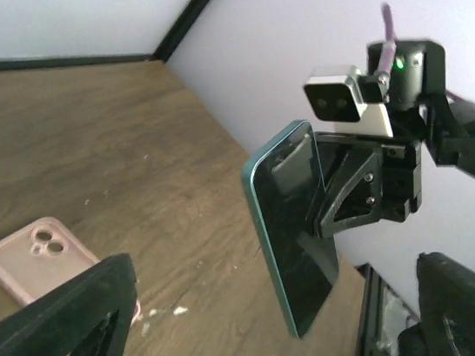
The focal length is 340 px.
- What distance separates the phone case at x=41, y=256 from the camera in cm? Round it. Number only.
= 36
- Checking alignment with the phone case at x=41, y=256: does the arm go left or right?
= left
